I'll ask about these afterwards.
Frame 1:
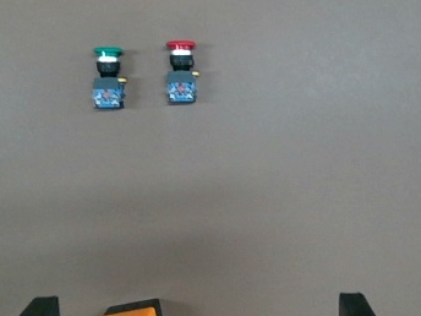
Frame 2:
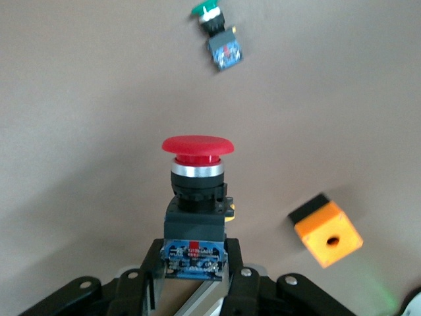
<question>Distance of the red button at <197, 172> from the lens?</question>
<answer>134 millimeters.</answer>
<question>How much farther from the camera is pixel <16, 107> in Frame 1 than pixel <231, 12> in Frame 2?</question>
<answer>328 millimeters.</answer>
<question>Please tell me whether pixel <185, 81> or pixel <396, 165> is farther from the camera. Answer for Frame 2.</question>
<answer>Pixel <396, 165>.</answer>
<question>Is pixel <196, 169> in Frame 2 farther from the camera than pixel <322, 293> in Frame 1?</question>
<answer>No.</answer>
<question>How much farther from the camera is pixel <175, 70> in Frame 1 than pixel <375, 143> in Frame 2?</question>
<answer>208 millimeters.</answer>
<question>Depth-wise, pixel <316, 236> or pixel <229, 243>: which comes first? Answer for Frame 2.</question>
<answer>Pixel <229, 243>.</answer>
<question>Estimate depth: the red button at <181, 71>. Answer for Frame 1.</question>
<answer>597 millimeters.</answer>
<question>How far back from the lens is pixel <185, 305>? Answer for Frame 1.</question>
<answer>648 millimeters.</answer>
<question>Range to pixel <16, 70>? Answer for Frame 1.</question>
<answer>642 millimeters.</answer>
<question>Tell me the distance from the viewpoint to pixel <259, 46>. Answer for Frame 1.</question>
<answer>609 millimeters.</answer>
